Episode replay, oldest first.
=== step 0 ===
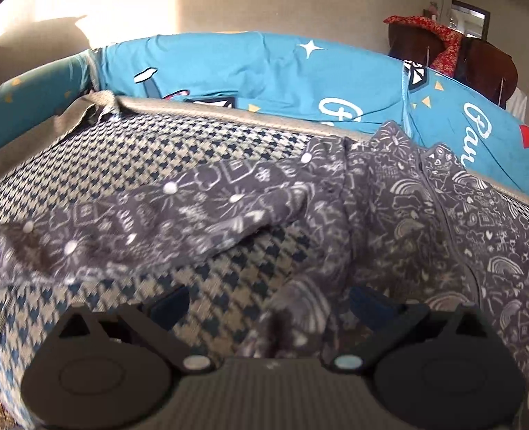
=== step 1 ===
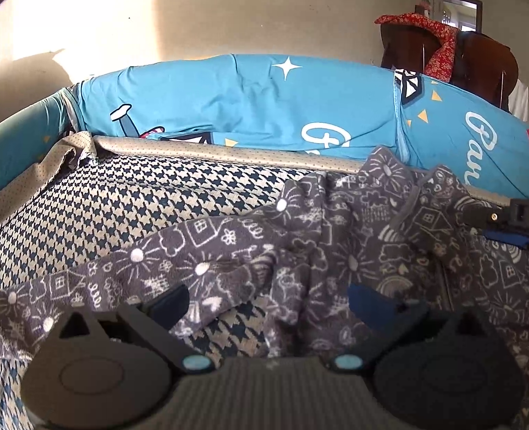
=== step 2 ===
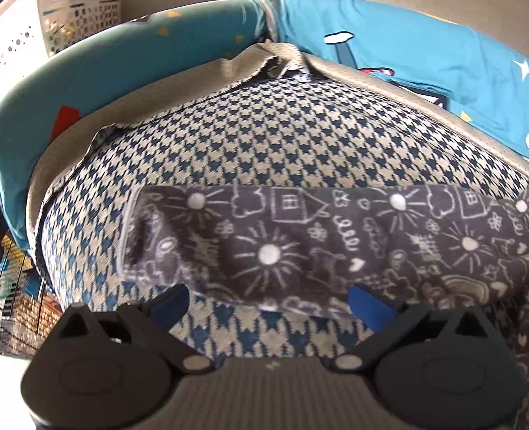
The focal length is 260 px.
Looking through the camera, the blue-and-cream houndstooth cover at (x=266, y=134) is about 285 millimetres away.
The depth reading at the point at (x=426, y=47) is 282 millimetres.
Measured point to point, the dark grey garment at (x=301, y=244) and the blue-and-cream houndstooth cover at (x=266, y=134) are 154 millimetres apart.
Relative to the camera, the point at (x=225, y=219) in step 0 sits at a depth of 229 millimetres.
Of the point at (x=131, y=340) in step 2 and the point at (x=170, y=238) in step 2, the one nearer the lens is the point at (x=131, y=340) in step 2.
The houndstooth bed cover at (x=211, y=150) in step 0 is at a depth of 336 millimetres.
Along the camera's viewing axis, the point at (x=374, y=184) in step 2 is 235 millimetres out.
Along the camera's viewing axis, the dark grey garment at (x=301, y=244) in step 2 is 186 millimetres out.
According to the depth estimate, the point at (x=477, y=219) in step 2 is 174 millimetres from the camera.
